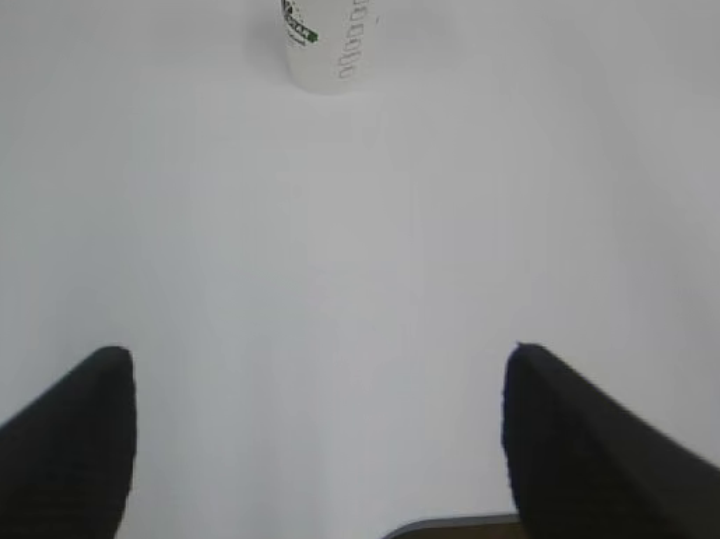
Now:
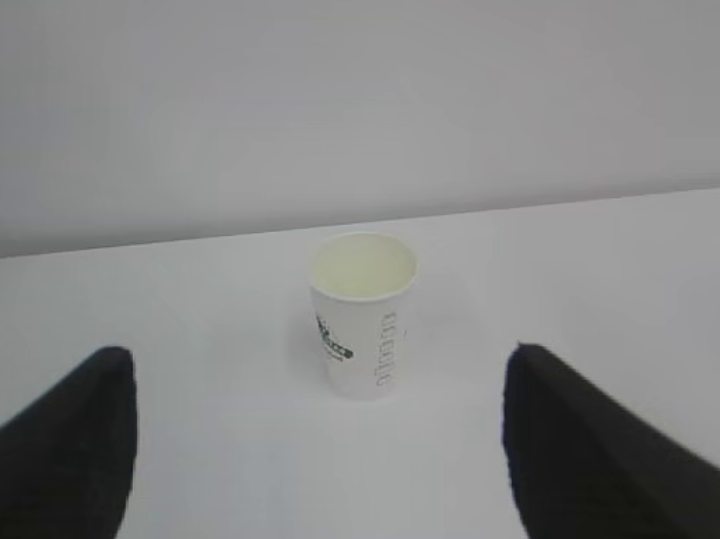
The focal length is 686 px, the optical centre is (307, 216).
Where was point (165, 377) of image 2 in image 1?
[108, 54]
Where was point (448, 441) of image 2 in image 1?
[406, 137]
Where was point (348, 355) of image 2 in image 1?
[312, 38]
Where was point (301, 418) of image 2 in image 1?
[255, 105]
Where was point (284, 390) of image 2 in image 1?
[239, 77]
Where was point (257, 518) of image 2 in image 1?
[205, 192]
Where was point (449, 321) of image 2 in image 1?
[422, 23]
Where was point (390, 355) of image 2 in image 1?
[357, 43]
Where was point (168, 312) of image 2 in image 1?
out of view
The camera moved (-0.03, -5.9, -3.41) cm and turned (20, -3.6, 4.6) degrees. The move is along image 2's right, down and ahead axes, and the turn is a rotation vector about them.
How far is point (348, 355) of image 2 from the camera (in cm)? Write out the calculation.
Same point in image 1: (312, 38)
Lens distortion: small
Without the rotation = (312, 38) rotated by (-20, 3.6, -4.6) degrees = (350, 280)
Shift in y = 280 - 355 = -75 px
Pixels from centre = 280 - 216 = 64 px
Depth = (focal length * move down - pixels from centre * move ahead) / shift = (686 * (-5.9) - 64 * (-3.41)) / (-75) = (-4047.4 - (-218.24)) / (-75) = -3829.16 / (-75) = 51.1 cm
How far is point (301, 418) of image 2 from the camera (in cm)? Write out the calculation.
Same point in image 1: (255, 105)
Lens distortion: small
Without the rotation = (255, 105) rotated by (-20, 3.6, -4.6) degrees = (299, 350)
Shift in y = 350 - 418 = -68 px
Pixels from centre = 350 - 216 = 134 px
Depth = (focal length * move down - pixels from centre * move ahead) / shift = (686 * (-5.9) - 134 * (-3.41)) / (-68) = (-4047.4 - (-456.94)) / (-68) = -3590.46 / (-68) = 52.8 cm
